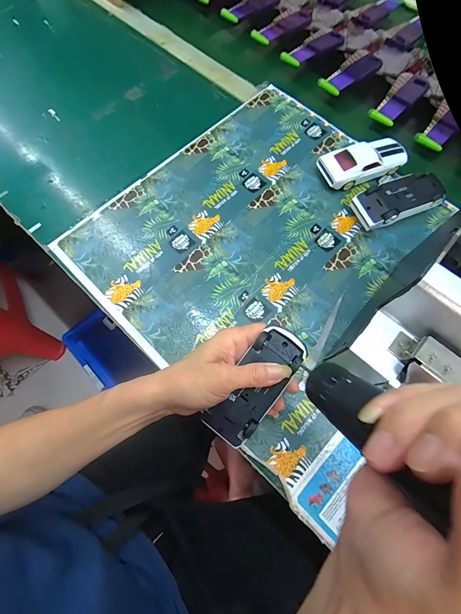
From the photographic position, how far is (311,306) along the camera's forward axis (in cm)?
38.2

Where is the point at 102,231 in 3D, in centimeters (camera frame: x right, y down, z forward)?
(-18.1, -10.7, 41.7)

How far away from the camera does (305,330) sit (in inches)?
14.56

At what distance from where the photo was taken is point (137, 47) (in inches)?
21.56

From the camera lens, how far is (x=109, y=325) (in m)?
1.12

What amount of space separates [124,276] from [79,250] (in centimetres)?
7.7

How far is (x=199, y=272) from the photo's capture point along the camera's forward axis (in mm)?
396

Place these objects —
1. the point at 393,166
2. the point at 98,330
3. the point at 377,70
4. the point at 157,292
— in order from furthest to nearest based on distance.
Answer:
the point at 98,330 > the point at 377,70 > the point at 393,166 > the point at 157,292

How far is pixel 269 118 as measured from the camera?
487 millimetres

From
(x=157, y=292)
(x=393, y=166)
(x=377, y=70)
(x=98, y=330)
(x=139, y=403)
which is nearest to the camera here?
(x=139, y=403)

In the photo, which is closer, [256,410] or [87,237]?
[256,410]

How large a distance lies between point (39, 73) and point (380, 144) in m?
0.61

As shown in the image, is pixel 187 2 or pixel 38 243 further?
pixel 187 2

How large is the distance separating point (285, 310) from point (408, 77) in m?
0.46

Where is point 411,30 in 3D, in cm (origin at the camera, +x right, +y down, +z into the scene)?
(32.6, -50.0, 53.3)

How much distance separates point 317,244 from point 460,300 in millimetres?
206

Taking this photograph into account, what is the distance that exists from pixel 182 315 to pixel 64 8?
693 mm

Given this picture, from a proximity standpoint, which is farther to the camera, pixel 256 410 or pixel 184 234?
pixel 184 234

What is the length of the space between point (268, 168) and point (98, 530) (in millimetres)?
557

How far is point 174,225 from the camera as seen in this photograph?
1.382ft

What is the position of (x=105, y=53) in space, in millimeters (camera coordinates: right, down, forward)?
(-231, -468, 545)

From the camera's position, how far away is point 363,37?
53.0 cm

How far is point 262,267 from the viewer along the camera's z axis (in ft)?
1.31
